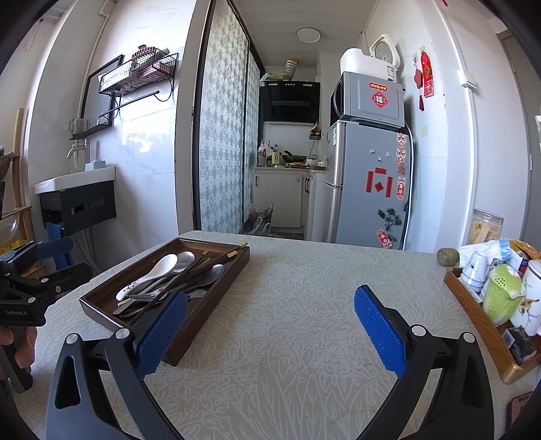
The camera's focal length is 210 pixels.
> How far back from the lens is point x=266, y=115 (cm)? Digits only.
241.6
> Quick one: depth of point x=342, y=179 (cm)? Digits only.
88.4
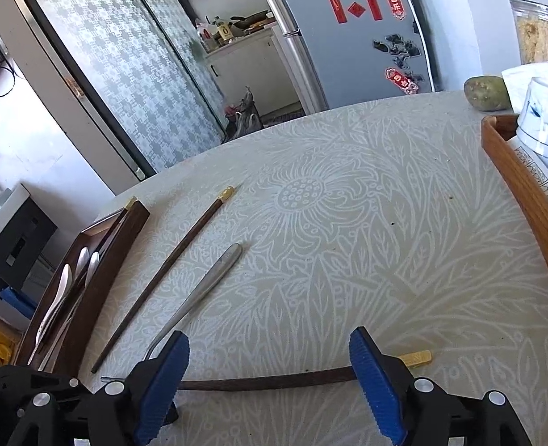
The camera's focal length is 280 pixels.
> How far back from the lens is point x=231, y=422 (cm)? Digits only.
12.3
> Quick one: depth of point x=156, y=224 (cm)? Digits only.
33.8
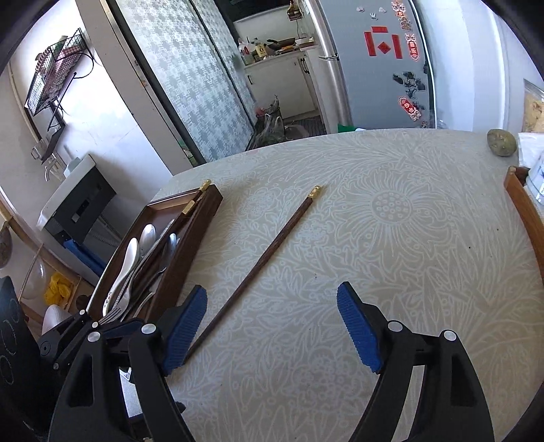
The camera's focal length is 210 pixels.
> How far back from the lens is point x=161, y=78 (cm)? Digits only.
66.5
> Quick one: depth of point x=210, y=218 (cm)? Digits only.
28.3
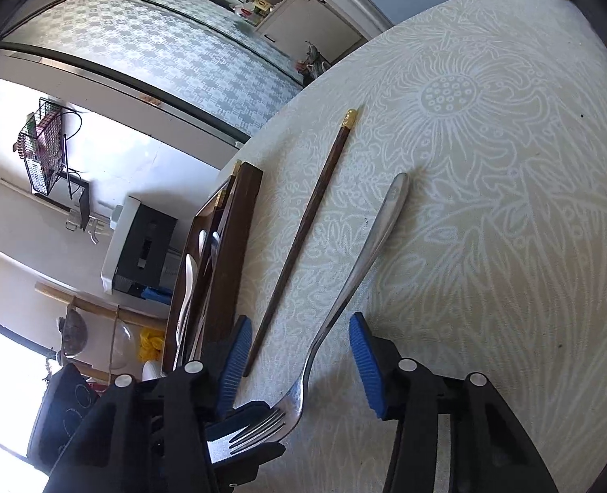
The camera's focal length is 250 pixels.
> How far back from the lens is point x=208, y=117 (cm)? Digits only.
83.2
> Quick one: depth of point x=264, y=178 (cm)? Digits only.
29.4
